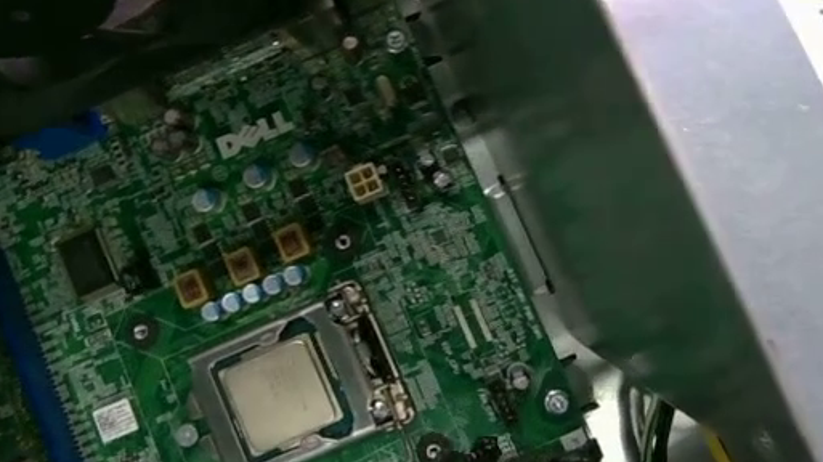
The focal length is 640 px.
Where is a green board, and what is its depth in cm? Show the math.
Position in the image: (275, 100)
Edge pixels: (58, 387), (489, 209)
Size in the image = √((489 - 58)² + (387 - 209)²) = 466 px
True size ≈ 15.8 cm
Depth = focal length · true size / size in the image = 640 · 15.8 / 466 = 21.7 cm
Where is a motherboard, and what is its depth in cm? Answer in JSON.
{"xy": [254, 294], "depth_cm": 20.6}
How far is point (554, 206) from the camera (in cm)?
15.6
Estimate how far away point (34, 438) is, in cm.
19.7
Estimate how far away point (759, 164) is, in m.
0.071
